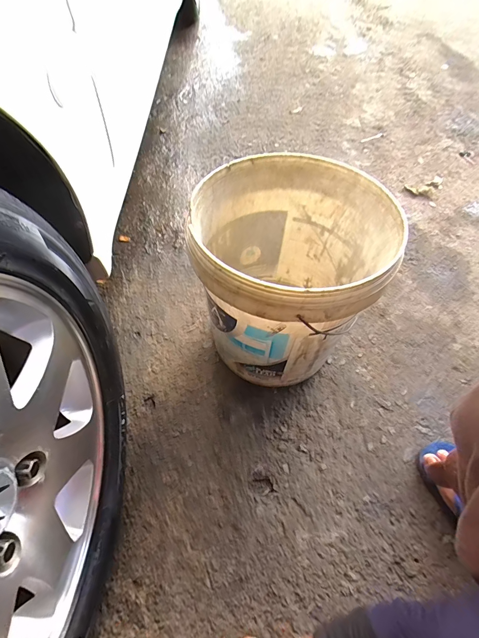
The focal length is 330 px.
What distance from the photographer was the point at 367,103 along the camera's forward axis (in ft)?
4.681

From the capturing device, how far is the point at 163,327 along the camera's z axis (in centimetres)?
73.1

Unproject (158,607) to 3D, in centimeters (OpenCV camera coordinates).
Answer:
(-11.4, 40.4, 45.8)

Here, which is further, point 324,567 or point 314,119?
point 314,119

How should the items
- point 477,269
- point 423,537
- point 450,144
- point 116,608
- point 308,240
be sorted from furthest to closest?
point 450,144 → point 477,269 → point 308,240 → point 423,537 → point 116,608

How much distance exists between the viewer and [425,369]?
0.680 metres

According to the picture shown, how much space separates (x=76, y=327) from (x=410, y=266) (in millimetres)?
796

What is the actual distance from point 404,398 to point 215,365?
1.251 feet

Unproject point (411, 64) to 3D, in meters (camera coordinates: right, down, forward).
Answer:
(0.905, -1.338, 1.719)

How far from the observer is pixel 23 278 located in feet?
1.042

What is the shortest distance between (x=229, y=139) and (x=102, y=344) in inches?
41.04

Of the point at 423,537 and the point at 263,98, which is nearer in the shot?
the point at 423,537

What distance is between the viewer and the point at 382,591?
18.51 inches

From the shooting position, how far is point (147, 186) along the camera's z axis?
1.041 metres

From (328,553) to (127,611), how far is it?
11.74 inches

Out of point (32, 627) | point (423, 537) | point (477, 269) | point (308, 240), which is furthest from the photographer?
point (477, 269)

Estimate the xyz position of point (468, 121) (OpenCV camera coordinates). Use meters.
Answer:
(0.953, -0.820, 1.357)

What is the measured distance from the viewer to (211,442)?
0.586m

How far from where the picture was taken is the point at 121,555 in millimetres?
492

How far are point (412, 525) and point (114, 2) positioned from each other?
6.860 feet

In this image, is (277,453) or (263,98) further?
(263,98)

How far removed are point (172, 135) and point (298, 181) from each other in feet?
2.879

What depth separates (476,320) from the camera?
750mm
